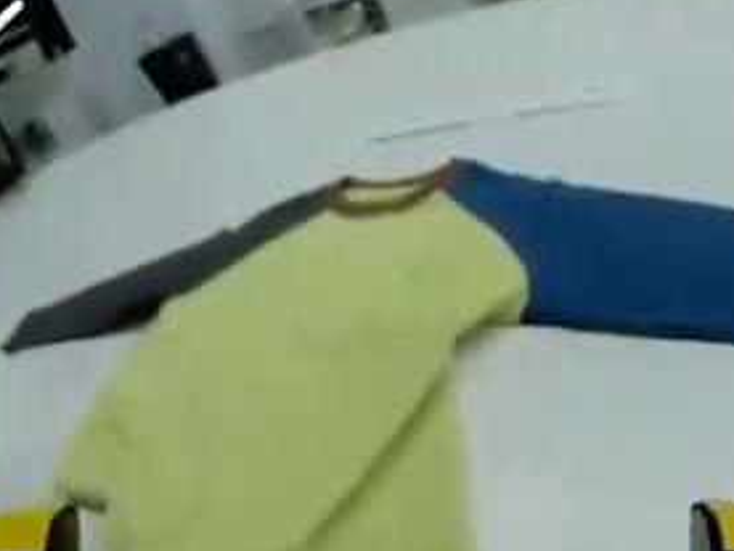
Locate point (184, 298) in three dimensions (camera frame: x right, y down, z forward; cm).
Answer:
(-16.9, 2.1, 50.1)

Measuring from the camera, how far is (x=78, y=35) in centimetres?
301.1

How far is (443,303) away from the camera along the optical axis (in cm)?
35.3

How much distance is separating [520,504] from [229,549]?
14.7cm

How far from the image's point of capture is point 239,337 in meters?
0.41

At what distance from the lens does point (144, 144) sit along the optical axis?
49.44 inches

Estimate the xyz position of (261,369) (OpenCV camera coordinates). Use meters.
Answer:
(-0.072, 0.063, 0.371)

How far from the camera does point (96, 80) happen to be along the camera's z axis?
3.19m

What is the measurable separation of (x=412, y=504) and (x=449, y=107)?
0.51 m

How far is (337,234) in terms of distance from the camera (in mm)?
492

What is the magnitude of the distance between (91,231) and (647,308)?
823mm

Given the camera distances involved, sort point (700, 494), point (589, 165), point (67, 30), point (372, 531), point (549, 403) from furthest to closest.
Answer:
point (67, 30), point (589, 165), point (549, 403), point (372, 531), point (700, 494)

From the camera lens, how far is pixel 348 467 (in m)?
0.28

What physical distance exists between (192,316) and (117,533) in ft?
0.71

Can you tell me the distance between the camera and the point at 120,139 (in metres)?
1.50

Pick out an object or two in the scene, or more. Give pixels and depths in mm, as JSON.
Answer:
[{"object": "brown collar", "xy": [393, 189], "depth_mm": 522}]

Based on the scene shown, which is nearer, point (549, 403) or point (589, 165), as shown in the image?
point (549, 403)

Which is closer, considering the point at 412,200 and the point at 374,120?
the point at 412,200
